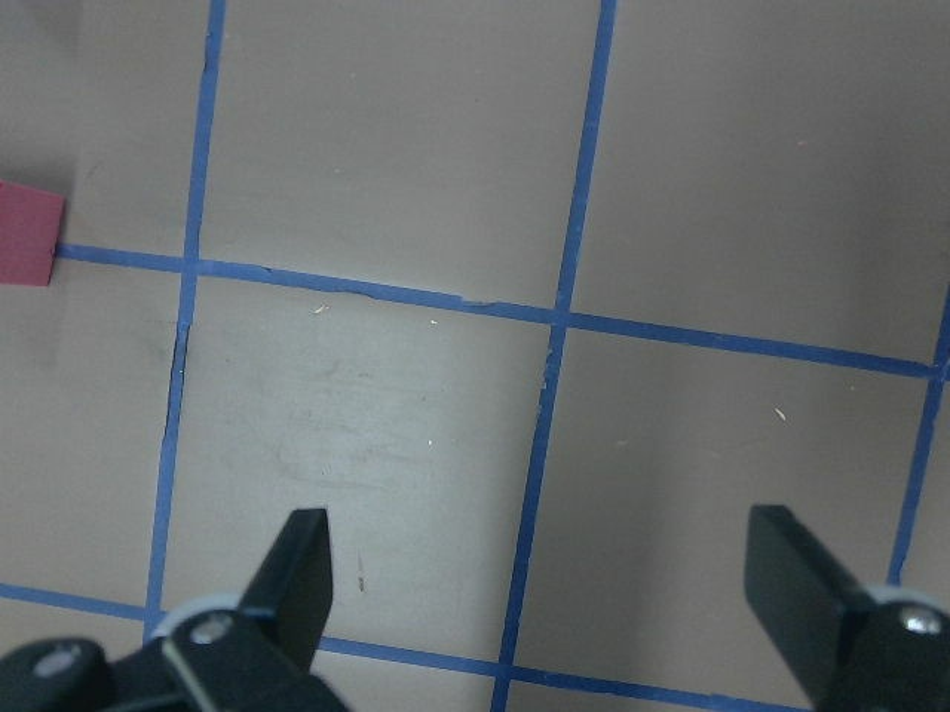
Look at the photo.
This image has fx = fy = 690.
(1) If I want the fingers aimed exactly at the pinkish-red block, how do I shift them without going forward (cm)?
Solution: left 29.3 cm and up 6.8 cm
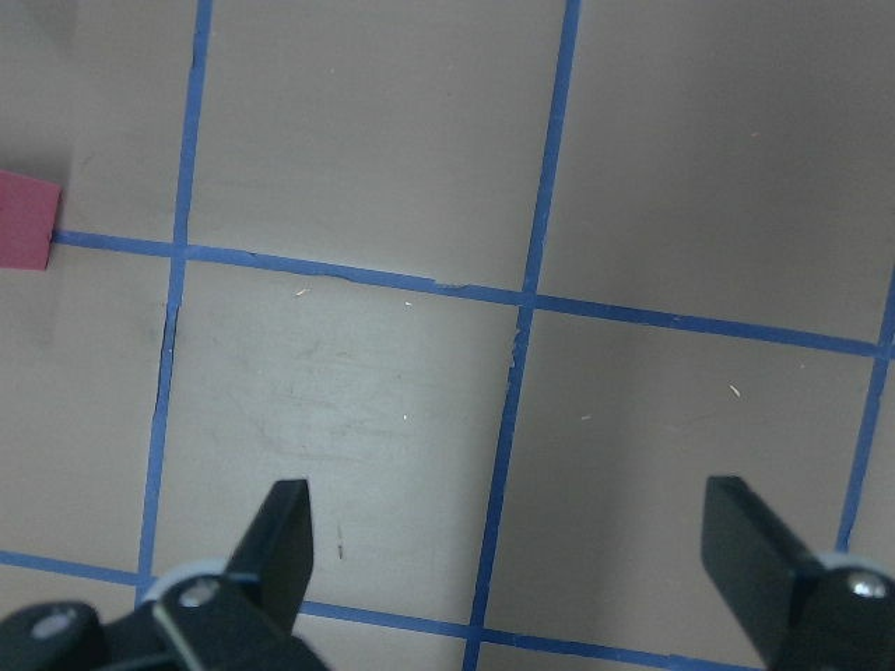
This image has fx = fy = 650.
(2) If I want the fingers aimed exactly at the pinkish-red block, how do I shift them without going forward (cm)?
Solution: left 29.3 cm and up 6.8 cm
